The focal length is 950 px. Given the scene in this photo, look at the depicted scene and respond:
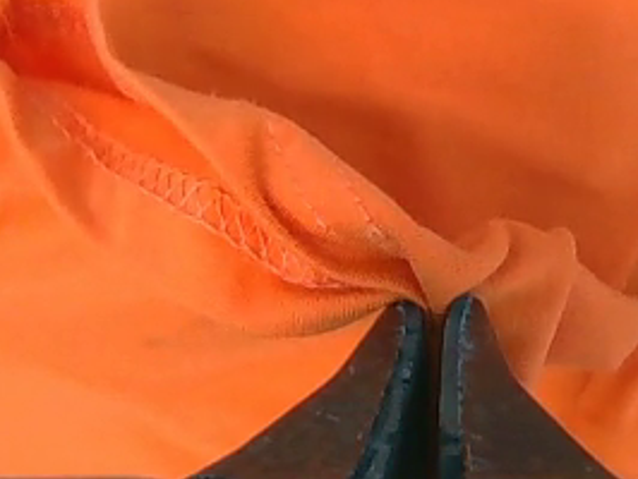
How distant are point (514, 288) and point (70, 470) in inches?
5.92

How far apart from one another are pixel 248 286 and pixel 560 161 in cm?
11.1

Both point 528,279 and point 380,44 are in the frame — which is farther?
point 380,44

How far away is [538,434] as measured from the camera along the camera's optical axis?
0.289ft

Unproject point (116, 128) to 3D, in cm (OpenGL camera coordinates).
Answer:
(-3.8, 2.2, -18.9)

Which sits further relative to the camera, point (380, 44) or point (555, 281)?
point (380, 44)

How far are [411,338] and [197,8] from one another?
5.47 inches

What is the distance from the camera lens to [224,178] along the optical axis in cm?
17.3

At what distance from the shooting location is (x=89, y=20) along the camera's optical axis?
7.56 inches

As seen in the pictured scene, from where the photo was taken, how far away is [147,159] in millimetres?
185

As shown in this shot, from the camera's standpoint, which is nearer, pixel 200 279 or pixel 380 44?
pixel 200 279

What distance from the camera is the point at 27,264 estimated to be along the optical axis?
22.8 centimetres

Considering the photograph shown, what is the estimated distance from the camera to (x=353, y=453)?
86mm

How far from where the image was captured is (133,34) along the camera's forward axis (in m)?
0.235

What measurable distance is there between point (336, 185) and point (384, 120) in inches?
3.39

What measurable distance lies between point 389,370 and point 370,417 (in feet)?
0.049

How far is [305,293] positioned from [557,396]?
117 millimetres

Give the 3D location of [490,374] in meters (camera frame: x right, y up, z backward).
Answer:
(0.019, -0.015, -0.106)

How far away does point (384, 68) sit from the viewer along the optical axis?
0.241m

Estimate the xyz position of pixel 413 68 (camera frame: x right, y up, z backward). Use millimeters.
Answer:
(25, 44, -241)

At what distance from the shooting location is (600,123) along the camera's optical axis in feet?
0.804
